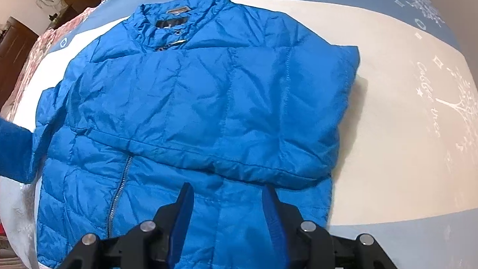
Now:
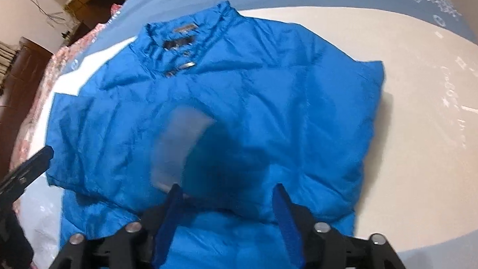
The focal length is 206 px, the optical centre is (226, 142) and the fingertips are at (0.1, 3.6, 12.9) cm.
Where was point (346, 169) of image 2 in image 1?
[322, 133]
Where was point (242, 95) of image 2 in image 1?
[229, 69]
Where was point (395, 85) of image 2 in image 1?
[370, 71]
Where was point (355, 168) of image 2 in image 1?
[331, 132]
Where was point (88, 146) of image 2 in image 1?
[73, 116]
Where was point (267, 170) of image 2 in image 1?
[250, 135]
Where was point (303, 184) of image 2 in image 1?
[283, 148]
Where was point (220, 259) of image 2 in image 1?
[202, 219]
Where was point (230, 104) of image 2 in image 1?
[217, 76]
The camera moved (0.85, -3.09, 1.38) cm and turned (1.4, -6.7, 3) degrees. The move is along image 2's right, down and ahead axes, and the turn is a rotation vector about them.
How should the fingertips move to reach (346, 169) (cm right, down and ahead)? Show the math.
Same point in image 1: (322, 133)
Lens distortion: too large to triangulate
Estimated depth ≈ 15.1 cm
Right of the camera ≈ 10.1 cm
Down from the camera ≈ 2.3 cm
Offset = (right, down, depth) - fingertips = (10.1, 2.3, 15.1) - (0.1, 3.6, 12.9) = (10.0, -1.3, 2.2) cm
Between the fingers? no
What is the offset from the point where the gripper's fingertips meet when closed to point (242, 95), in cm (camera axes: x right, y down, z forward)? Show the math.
Same point in image 1: (229, 69)
Lens distortion: too large to triangulate
Estimated depth ≈ 21.7 cm
Right of the camera = (x - centre x) * depth / focal length = (242 - 226) * 21.7 / 206 = 1.7 cm
Down from the camera = (y - centre y) * depth / focal length = (95 - 142) * 21.7 / 206 = -5.0 cm
Offset = (right, down, depth) - fingertips = (1.7, -5.0, 21.7) - (0.1, 3.6, 12.9) = (1.6, -8.6, 8.8) cm
Between the fingers? no
